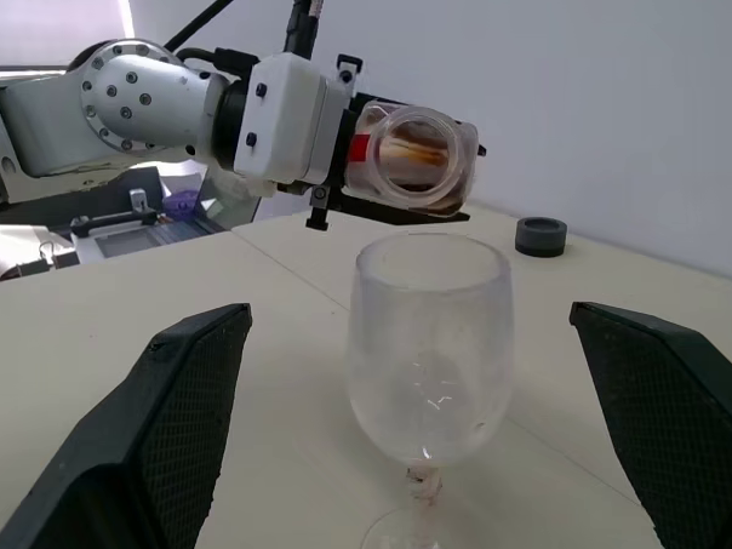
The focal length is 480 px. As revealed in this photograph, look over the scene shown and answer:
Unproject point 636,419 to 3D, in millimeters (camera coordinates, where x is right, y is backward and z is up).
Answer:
(46, -80, -25)

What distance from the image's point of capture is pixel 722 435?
62 mm

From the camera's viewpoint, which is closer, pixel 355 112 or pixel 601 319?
pixel 601 319

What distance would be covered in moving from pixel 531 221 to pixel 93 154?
1.774 feet

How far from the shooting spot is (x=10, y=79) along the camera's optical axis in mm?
229

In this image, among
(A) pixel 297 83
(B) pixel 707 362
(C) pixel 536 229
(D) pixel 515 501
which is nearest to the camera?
(B) pixel 707 362

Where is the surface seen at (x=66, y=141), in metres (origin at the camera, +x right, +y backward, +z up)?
(-0.151, -0.237, 0.067)

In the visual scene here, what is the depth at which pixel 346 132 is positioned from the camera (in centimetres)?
22.3

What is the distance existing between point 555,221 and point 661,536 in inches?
23.71

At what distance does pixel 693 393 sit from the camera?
6.7 centimetres

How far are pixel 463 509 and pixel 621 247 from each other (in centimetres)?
48.6

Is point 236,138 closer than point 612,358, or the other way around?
point 612,358

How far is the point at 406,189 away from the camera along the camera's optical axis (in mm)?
213

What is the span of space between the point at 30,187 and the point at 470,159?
21.9 centimetres

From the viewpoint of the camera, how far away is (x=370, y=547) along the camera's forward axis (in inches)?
10.30

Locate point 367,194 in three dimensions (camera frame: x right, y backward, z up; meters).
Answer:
(0.001, -0.222, 0.037)

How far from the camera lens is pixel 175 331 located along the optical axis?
7.9 centimetres

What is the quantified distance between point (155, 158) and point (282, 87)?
3.81 inches

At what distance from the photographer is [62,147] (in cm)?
23.7

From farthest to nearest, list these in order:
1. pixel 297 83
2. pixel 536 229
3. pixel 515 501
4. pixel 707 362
pixel 536 229 > pixel 515 501 > pixel 297 83 > pixel 707 362

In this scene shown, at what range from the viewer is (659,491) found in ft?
0.244

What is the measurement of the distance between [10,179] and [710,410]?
287 mm

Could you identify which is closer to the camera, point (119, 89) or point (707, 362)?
point (707, 362)
